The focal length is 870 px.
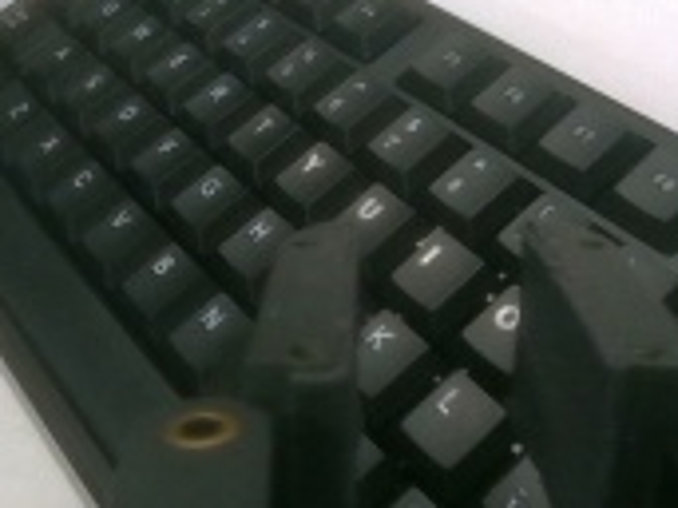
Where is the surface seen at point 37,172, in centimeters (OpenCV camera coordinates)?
(-7.2, -2.0, 20.9)

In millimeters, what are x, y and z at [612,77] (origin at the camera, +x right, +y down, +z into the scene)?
(67, -43, 207)

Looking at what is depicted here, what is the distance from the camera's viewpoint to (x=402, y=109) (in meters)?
0.190

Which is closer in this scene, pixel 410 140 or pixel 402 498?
pixel 402 498

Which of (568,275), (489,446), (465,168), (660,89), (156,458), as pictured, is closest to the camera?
(156,458)

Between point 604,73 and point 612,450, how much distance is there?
153mm

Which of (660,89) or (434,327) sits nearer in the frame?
(434,327)

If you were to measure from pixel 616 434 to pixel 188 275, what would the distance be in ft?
0.383

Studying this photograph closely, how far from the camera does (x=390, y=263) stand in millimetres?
166

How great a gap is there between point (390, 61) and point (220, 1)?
0.054m

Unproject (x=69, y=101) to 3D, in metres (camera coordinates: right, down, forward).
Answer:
(-0.068, -0.039, 0.220)

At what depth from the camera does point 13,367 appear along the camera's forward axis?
18.3 centimetres

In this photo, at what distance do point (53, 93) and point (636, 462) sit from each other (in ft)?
0.630

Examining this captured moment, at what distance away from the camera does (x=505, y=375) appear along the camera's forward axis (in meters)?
0.145

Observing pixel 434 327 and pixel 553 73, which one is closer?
pixel 434 327

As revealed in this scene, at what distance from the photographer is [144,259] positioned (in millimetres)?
184

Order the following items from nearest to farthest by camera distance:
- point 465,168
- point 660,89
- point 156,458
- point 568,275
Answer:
point 156,458
point 568,275
point 465,168
point 660,89

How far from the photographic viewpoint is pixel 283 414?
0.071m

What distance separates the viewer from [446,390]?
146mm

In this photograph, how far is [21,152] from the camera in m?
0.216

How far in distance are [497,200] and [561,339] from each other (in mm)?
83

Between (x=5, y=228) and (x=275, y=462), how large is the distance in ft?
0.505

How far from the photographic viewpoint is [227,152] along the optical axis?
0.196 m
